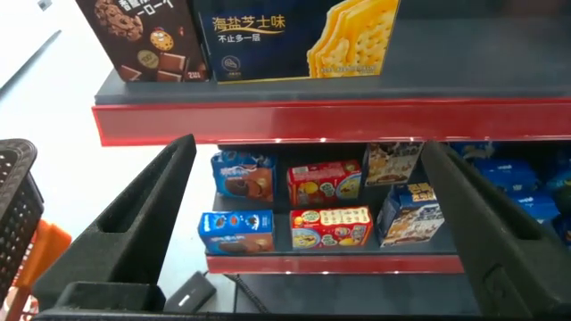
Seen from the camera, the point at 457,209 lies at a depth of 101 millimeters.
Along the camera's viewing axis, the point at 179,69 is 246 millimeters out.
From the point at 93,169 to the point at 457,209 it is 1489 millimeters.
Seen from the camera, the point at 78,212 lies at a depth of 1154 millimeters.
Judging by eye, the point at 93,169 is 1279 millimeters from the camera.
In the comparison between the point at 306,15 and the point at 398,154, the closer to the camera is the point at 306,15.
A string stretched from the point at 398,154 to the point at 179,69 would measure 397 millimeters.
The real-world distance between the point at 113,28 and the point at 306,15 is approximately 146 millimeters.
